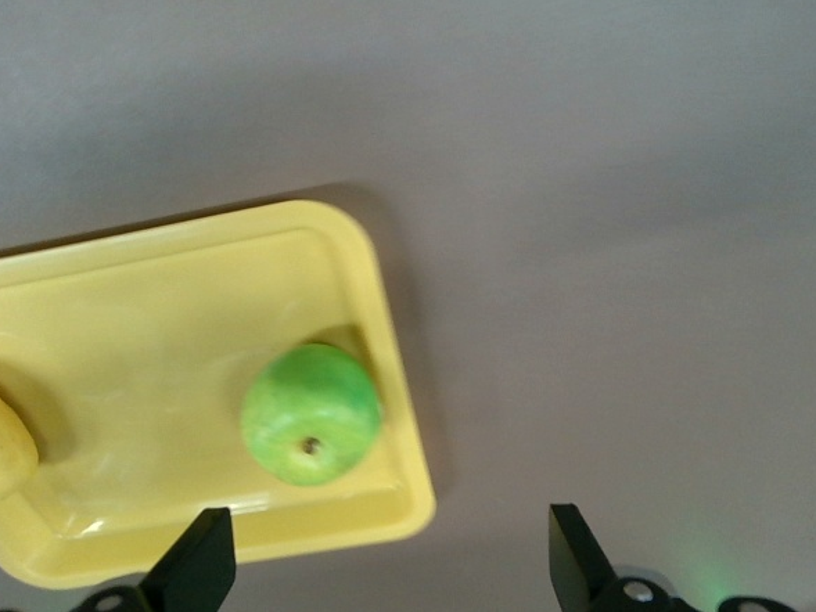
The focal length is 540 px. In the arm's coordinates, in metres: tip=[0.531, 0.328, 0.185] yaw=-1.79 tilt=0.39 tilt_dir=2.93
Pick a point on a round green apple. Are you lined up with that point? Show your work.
Round green apple: pixel (311, 414)
Where the gripper would land: (405, 270)
Error right in the image ≈ -0.051 m
Error up in the image ≈ -0.053 m
Image right, in the arm's axes = (cos(yaw), sin(yaw)) = (cos(-1.79), sin(-1.79)) = (-0.217, -0.976)
Image up, in the arm's axes = (-sin(yaw), cos(yaw)) = (0.976, -0.217)
Move = error right * image right + error up * image up = -0.051 * (-0.217, -0.976) + (-0.053) * (0.976, -0.217) = (-0.041, 0.061) m
Goal = tip + move = (0.531, 0.328) + (-0.041, 0.061) = (0.490, 0.389) m
Distance to move = sqrt((-0.041)^2 + 0.061^2) = 0.073 m
Lined up (within 0.02 m)? 0.073 >= 0.02, so no
